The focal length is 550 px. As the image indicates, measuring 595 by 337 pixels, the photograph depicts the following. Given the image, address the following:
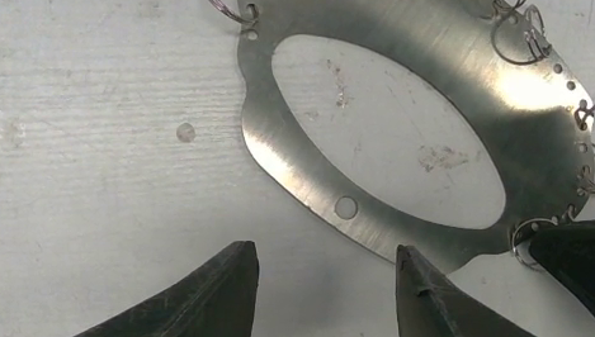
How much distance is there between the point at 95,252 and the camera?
0.659 feet

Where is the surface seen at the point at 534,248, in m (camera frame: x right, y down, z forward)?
(0.095, 0.032, 0.212)

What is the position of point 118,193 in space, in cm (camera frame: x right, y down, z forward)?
(-6.4, 0.9, 20.3)

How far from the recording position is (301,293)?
0.691ft

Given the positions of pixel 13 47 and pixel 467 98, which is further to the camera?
pixel 467 98

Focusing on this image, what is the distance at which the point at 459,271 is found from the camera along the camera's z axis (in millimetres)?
220

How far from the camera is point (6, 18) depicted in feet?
0.658

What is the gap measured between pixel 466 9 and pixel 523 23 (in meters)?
0.027

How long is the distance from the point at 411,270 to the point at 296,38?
12.2 centimetres

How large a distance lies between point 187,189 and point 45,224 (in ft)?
0.164

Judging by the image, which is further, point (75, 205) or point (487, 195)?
point (487, 195)

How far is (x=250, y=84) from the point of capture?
0.694ft

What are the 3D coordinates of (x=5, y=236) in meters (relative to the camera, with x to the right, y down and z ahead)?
(-0.100, 0.024, 0.197)

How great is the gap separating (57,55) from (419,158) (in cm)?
13.9

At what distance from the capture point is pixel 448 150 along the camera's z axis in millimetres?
222

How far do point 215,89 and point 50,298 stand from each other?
0.095 meters

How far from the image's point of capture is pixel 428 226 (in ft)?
0.719

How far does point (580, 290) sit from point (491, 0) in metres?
0.124

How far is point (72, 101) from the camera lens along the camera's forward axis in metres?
0.202

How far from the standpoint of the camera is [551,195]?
0.228m
